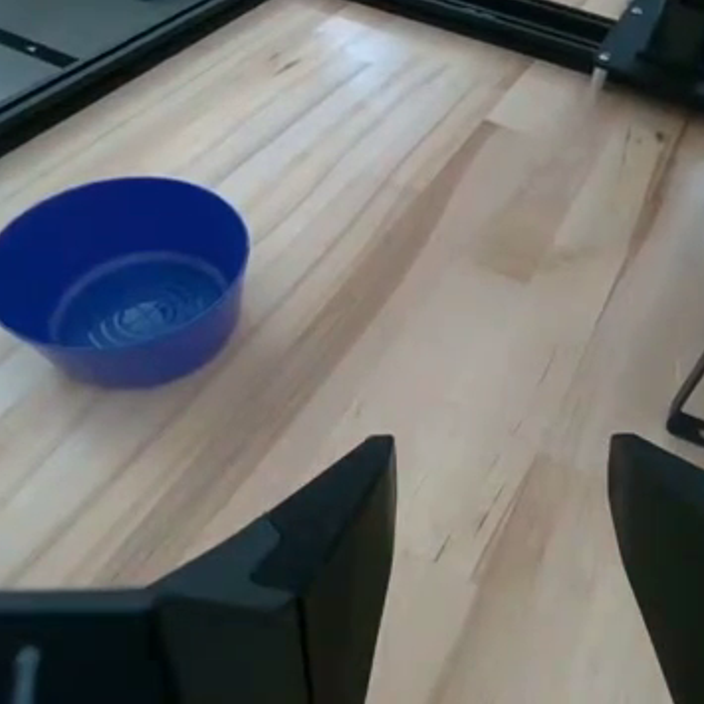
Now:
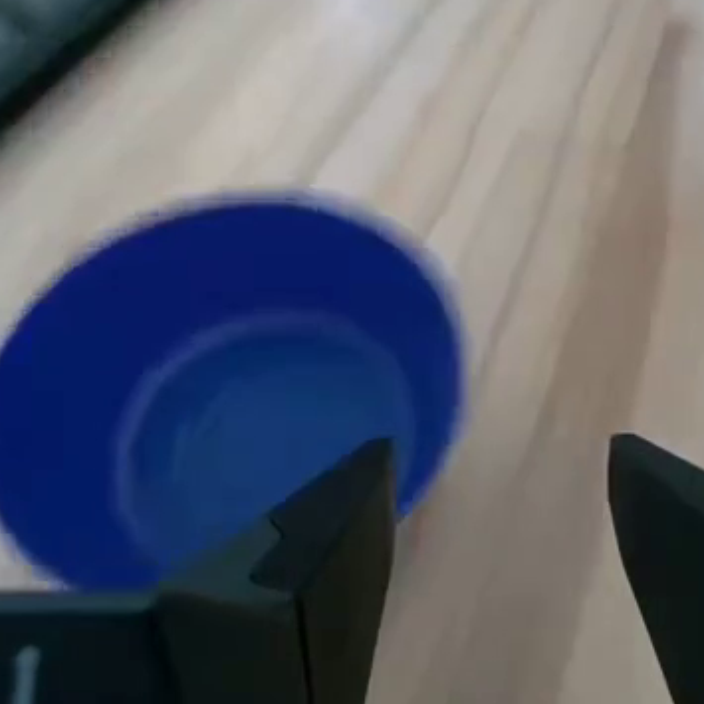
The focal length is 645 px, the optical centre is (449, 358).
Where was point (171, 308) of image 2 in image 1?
[106, 237]
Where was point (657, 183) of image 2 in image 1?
[432, 214]
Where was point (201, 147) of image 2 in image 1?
[153, 158]
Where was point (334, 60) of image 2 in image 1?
[254, 117]
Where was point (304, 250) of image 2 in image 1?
[185, 213]
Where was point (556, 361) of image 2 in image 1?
[329, 300]
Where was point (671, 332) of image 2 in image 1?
[405, 293]
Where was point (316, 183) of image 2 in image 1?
[219, 188]
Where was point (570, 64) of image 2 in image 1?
[407, 138]
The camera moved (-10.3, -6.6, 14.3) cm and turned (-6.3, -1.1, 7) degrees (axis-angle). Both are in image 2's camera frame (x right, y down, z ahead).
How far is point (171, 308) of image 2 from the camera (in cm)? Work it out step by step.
Match in image 1: (106, 237)
Lens distortion: small
Corrected for the turn = (106, 237) rotated by (6.3, 1.1, -7) degrees = (97, 207)
Shift in y = 207 - 308 = -101 px
Pixels from centre = 207 - 358 = -151 px
Depth = (focal length * move down - pixels from centre * move ahead) / shift = (645 * (-6.6) - (-151) * 14.3) / (-101) = (-4257 - (-2159.3)) / (-101) = -2097.7 / (-101) = 20.8 cm
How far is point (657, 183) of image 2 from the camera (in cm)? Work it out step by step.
Match in image 1: (432, 214)
Lens distortion: small
Corrected for the turn = (432, 214) rotated by (6.3, 1.1, -7) degrees = (422, 140)
Shift in x = 422 - 657 = -235 px
Pixels from centre = 422 - 449 = -27 px
Depth = (focal length * move right - pixels from centre * move ahead) / shift = (645 * (-10.3) - (-27) * 14.3) / (-235) = (-6643.5 - (-386.1)) / (-235) = -6257.4 / (-235) = 26.6 cm
